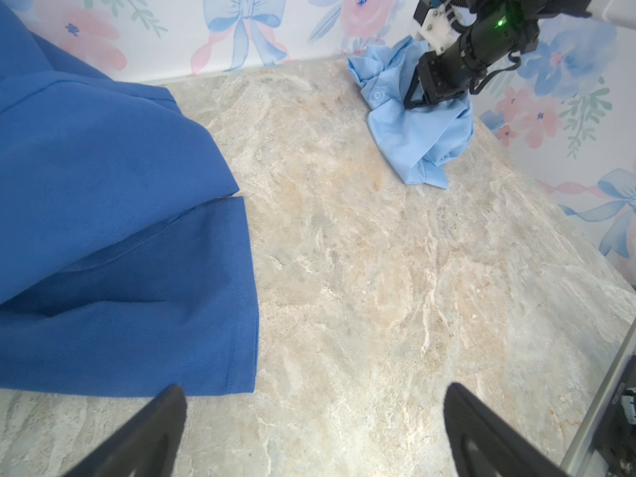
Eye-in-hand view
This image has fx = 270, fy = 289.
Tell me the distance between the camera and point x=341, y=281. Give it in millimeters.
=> 355 mm
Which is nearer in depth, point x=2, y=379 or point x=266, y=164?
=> Point x=2, y=379
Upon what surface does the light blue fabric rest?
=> The light blue fabric rests on the beige, marble-patterned surface.
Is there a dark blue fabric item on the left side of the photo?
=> Yes, a dark blue fabric item lies on the left side of the photo.
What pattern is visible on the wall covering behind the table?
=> The wall covering displays a pattern of flowers and ribbon bows.
